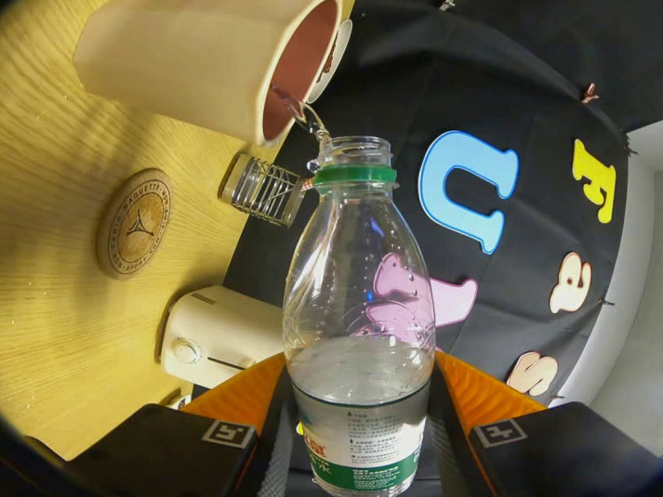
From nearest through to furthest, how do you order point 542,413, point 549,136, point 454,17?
point 542,413 → point 454,17 → point 549,136

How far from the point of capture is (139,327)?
25.0 cm

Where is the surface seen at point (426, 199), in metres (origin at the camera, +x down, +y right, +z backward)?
(-0.137, 0.231, -0.710)

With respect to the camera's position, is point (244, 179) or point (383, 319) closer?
point (383, 319)

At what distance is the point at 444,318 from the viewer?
73.2cm

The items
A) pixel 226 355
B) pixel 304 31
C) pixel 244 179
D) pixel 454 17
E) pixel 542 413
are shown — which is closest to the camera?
pixel 542 413

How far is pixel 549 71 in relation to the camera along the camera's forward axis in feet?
2.47

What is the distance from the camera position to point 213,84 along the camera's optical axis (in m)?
0.07

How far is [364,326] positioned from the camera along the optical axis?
0.10 metres

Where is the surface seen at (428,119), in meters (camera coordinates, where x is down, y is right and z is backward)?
(-0.394, 0.252, -0.715)

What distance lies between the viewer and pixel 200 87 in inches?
2.63

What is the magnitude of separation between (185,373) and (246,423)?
0.29 meters

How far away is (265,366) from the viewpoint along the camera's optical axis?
125 mm

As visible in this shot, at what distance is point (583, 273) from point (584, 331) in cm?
28.8

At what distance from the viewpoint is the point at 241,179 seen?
36.7 cm

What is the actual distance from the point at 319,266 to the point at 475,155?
0.80 m

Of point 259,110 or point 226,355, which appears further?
point 226,355

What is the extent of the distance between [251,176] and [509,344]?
882 mm

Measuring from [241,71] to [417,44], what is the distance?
969 mm

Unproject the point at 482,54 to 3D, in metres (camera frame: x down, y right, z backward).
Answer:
(-0.747, 0.490, -0.729)

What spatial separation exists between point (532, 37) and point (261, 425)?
128.0 cm

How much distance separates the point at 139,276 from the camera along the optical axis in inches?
9.35

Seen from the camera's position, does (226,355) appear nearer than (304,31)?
No
